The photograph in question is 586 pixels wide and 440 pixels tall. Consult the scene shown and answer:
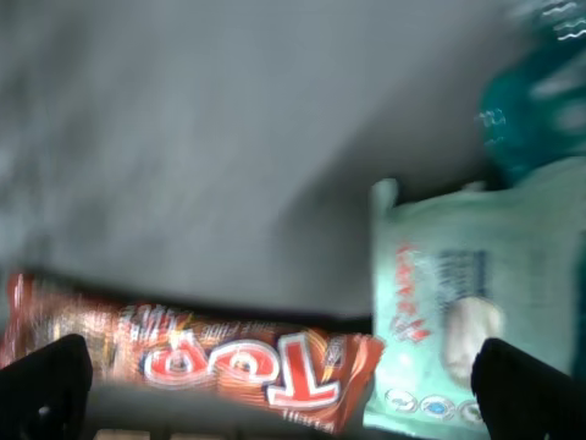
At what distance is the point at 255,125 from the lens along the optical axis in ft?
0.554

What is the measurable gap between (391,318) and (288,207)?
0.065 m

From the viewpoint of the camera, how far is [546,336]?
153mm

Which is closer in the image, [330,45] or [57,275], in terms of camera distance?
[330,45]

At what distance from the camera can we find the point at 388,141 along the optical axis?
6.60 inches

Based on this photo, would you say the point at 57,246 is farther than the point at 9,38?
Yes

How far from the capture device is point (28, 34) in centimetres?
16.1

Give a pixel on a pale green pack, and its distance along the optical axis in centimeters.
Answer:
[455,293], 15.6 centimeters

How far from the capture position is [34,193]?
0.179m

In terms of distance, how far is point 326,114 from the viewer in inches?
6.55

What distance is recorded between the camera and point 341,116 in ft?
0.545

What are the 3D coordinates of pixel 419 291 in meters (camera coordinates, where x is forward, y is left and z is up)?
(0.162, -0.051, -0.029)

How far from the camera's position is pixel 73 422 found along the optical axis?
0.287 feet

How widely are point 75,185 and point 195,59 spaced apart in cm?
7.9

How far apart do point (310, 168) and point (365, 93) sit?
0.124 feet

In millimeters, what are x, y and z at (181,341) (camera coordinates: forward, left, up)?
(183, 52, -57)

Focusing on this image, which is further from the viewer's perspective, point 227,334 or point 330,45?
point 227,334

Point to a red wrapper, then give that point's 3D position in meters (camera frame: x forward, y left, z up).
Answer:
[217, 359], at (0.183, 0.035, -0.065)

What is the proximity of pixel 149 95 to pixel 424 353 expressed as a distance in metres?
0.160
